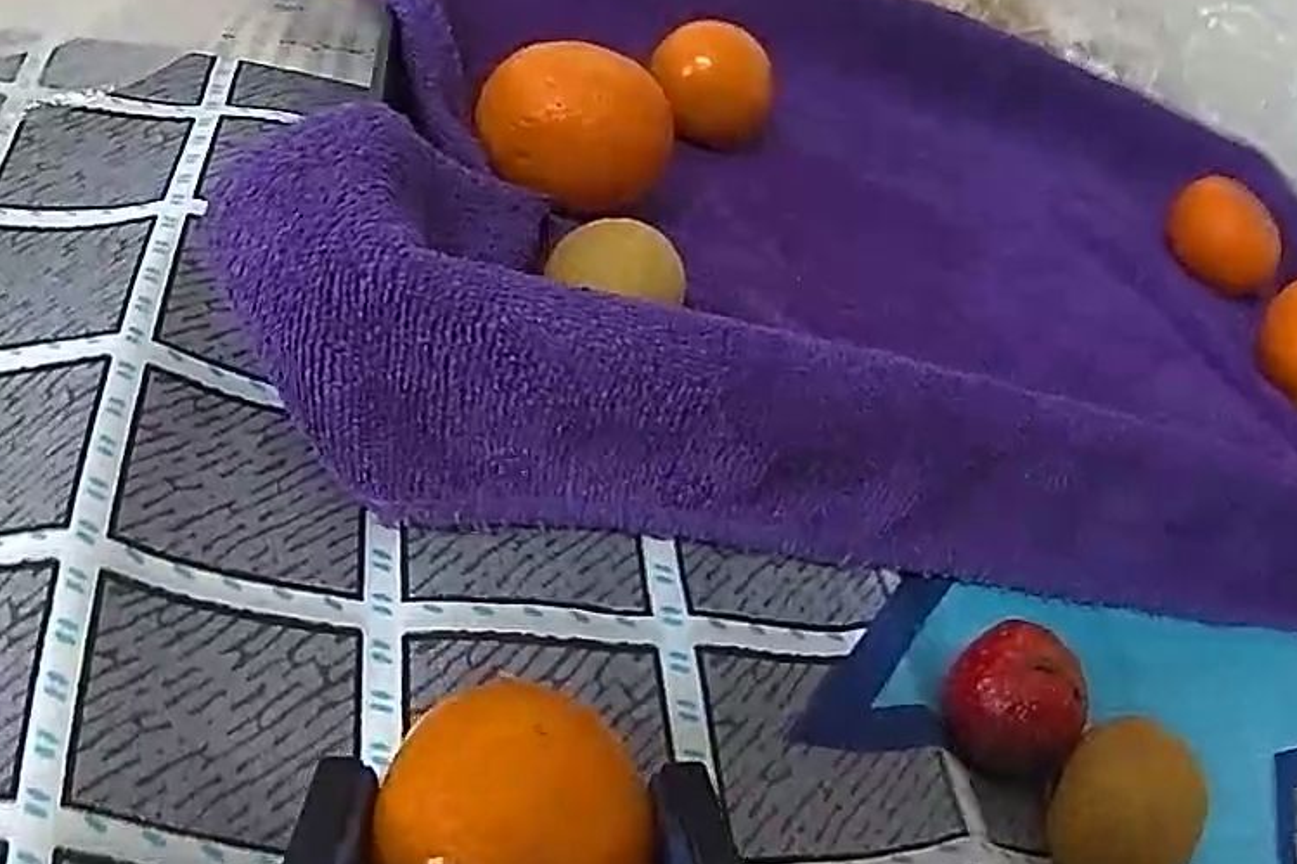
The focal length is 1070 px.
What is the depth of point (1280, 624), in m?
0.187
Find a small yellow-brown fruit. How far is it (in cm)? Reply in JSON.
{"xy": [1128, 807], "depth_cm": 13.0}
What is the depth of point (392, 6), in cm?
19.3
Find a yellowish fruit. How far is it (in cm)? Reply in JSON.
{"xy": [608, 253], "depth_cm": 17.2}
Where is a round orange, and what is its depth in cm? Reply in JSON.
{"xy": [511, 816], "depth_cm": 10.2}
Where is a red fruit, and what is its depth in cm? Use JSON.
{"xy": [1012, 691], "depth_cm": 14.2}
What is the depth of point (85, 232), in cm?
17.9
